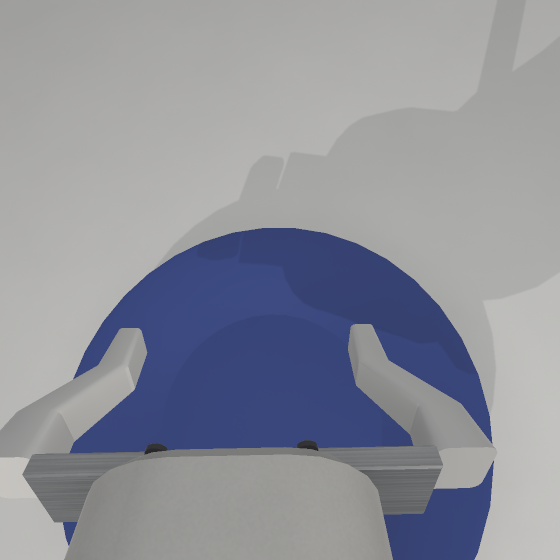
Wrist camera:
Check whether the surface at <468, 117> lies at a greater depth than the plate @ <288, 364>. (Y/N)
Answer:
Y.
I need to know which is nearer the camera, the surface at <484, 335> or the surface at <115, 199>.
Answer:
The surface at <484, 335>.
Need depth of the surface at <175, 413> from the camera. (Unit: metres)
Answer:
0.188 m.
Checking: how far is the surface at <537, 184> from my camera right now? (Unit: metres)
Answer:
0.209 m.
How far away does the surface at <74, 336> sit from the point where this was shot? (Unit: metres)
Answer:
0.216 m.
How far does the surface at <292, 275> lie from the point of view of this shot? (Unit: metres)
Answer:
0.196 m.
